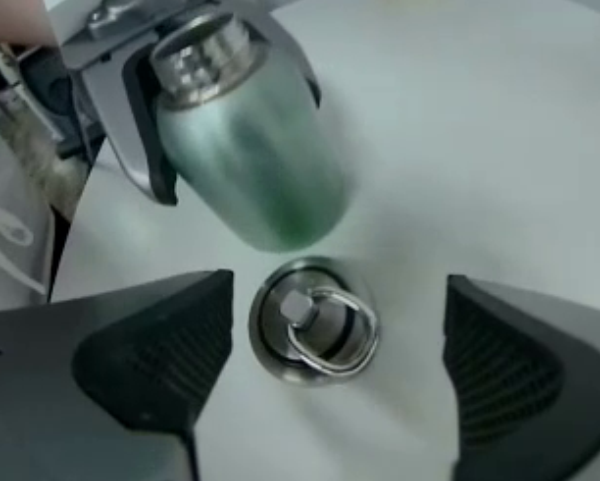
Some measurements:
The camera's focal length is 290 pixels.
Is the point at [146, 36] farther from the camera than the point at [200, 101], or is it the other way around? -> Measured from the camera, the farther of the point at [146, 36] and the point at [200, 101] is the point at [146, 36].
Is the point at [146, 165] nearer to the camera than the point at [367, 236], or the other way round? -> In the depth comparison of the point at [367, 236] and the point at [146, 165], the closer one is the point at [146, 165].
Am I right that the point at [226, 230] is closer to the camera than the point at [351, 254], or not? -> no
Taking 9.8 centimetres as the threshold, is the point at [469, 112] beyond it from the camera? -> yes
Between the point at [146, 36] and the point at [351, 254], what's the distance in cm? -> The direct distance between the point at [146, 36] and the point at [351, 254] works out to 18.0 centimetres.
